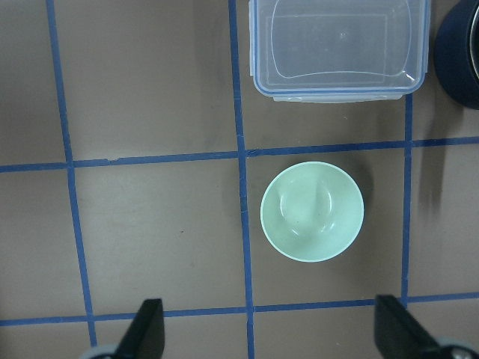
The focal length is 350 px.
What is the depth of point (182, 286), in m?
0.528
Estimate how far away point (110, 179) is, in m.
0.500
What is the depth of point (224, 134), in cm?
49.2
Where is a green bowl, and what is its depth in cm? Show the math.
Pixel: (311, 203)
Edge pixels: (260, 212), (363, 212)
Span in pixels = 363 - 260 = 103 px
Actual span ≈ 13.5 cm
Distance from the camera = focal length × actual span / span in pixels = 350 × 13.5 / 103 = 45.9 cm
